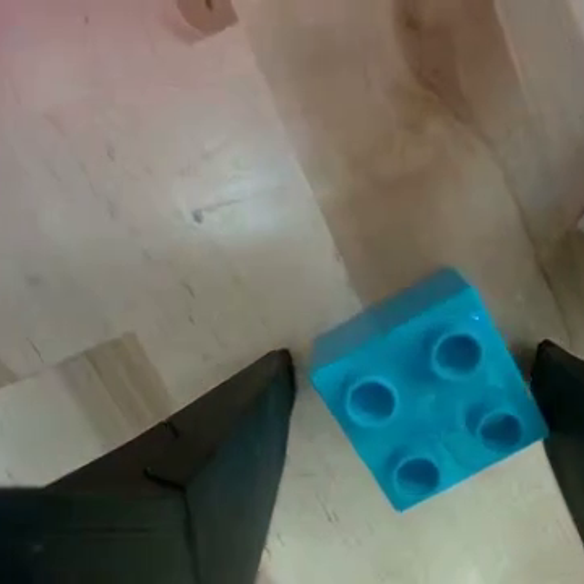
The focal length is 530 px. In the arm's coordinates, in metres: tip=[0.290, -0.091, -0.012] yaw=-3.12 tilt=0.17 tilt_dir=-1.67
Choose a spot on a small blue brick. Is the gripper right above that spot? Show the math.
Small blue brick: pixel (424, 407)
Where the gripper would land: (422, 374)
Offset right in the picture ≈ -0.002 m
Offset up in the picture ≈ 0.002 m
Picture right, in the arm's axes = (cos(yaw), sin(yaw)) = (cos(-3.12), sin(-3.12)) = (-1.000, -0.022)
Picture up, in the arm's axes = (-sin(yaw), cos(yaw)) = (0.022, -1.000)
Move = offset right · picture right + offset up · picture up = -0.002 · (-1.000, -0.022) + 0.002 · (0.022, -1.000) = (0.002, -0.002) m
Goal = tip + move = (0.290, -0.091) + (0.002, -0.002) = (0.292, -0.093) m
Distance to move = √(0.002² + (-0.002)²) = 0.003 m
Lined up (within 0.02 m)? 0.003 < 0.02, so yes
